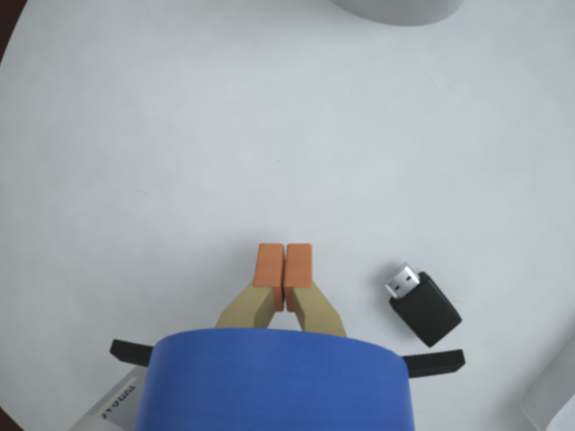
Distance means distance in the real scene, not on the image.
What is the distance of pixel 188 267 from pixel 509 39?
0.208m

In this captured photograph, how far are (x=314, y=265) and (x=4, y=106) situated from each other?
0.884 ft

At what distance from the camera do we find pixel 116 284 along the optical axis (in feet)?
0.497

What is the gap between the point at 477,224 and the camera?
0.123m

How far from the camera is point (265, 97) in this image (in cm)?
13.1

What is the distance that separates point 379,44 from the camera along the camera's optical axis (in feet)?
0.400

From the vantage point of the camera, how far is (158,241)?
145mm

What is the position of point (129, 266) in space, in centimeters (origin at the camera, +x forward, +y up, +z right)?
(14.9, -2.7, -8.7)

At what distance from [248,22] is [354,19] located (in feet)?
0.171

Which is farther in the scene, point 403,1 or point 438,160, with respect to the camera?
point 438,160

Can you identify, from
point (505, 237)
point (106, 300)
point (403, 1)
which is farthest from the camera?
point (106, 300)

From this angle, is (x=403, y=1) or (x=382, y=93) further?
(x=382, y=93)

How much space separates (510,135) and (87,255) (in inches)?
9.48

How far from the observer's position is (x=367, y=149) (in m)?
0.128

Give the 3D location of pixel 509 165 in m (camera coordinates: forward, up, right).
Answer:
(0.118, 0.025, 0.108)

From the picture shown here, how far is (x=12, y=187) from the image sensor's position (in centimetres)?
16.1

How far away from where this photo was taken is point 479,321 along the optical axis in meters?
0.127

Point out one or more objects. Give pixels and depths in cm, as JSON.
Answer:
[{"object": "plug", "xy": [420, 304], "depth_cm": 11.8}]
